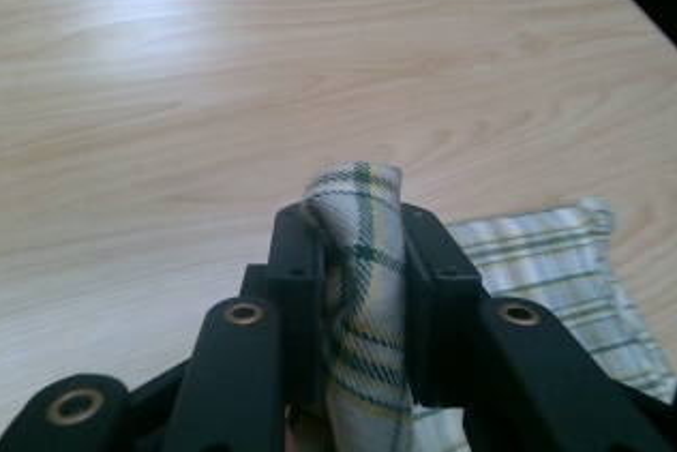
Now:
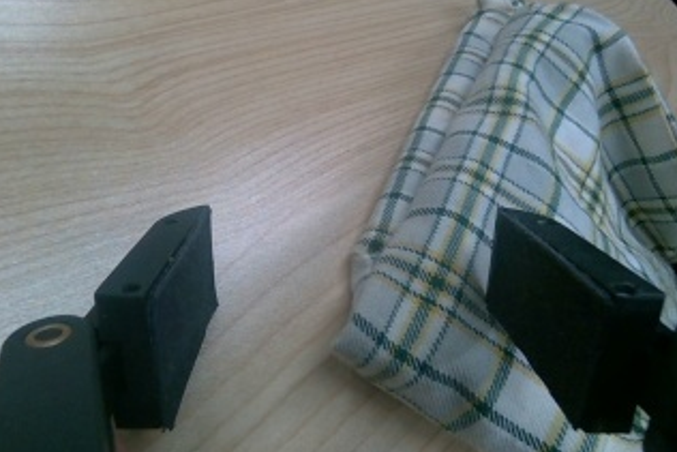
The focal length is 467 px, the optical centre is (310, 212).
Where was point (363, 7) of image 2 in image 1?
[431, 176]
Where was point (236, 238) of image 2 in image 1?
hidden
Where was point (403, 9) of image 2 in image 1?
[461, 174]
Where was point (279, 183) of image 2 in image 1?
hidden
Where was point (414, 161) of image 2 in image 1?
hidden
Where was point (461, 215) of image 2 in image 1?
hidden
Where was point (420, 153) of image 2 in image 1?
hidden
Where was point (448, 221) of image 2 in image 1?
hidden
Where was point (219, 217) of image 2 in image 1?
hidden
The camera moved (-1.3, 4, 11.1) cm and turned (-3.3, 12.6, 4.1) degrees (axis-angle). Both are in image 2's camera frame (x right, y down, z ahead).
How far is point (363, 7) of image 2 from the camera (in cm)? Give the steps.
Same point in image 1: (431, 176)
Lens distortion: small
Corrected for the turn = (431, 176) rotated by (3.3, -12.6, -4.1) degrees = (322, 146)
Parallax in y = 146 - 7 = 139 px
Pixels from centre = 146 - 212 = -66 px
Depth = (focal length · move down - pixels from centre · move ahead) / parallax = (467 · 4 - (-66) · 11.1) / 139 = (1868 - (-732.6)) / 139 = 2600.6 / 139 = 18.7 cm
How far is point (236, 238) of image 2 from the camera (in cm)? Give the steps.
Same point in image 1: hidden, so can't triangulate
Depth ≈ 11.5 cm
